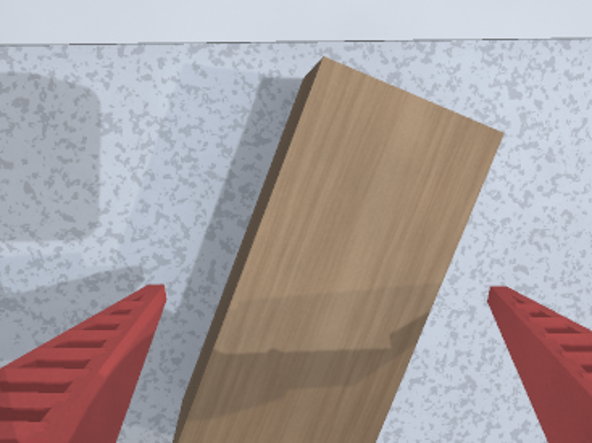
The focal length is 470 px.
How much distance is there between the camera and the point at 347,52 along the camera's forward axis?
0.17m

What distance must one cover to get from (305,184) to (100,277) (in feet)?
0.30

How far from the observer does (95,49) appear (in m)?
0.16

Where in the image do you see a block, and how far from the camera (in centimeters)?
(334, 274), 13.4 centimeters

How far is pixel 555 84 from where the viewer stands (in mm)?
178

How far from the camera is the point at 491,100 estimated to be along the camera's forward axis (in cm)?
17.6

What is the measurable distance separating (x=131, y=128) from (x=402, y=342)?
0.379 feet

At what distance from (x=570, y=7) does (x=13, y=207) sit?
0.706ft

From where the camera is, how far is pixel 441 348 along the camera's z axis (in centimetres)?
19.1

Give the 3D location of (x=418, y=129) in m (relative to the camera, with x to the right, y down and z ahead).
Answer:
(0.034, -0.026, 0.130)

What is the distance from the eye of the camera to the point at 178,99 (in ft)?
0.54

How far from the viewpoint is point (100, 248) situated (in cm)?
17.0

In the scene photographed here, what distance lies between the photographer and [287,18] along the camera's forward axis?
0.529ft

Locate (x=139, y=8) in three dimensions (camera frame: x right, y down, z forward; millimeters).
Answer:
(-53, -72, 155)
